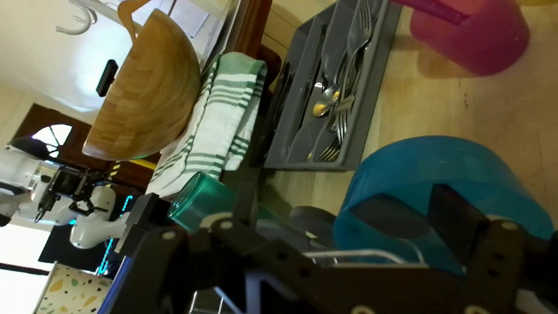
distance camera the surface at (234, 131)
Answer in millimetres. roughly 485 mm
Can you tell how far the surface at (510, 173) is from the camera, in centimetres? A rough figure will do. roughly 18 cm
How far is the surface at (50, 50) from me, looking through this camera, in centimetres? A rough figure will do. roughly 337 cm
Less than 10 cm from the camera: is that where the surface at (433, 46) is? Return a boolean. false
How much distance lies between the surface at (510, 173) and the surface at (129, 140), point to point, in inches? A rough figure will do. roughly 19 in
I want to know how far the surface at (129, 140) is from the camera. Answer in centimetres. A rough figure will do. roughly 51 cm
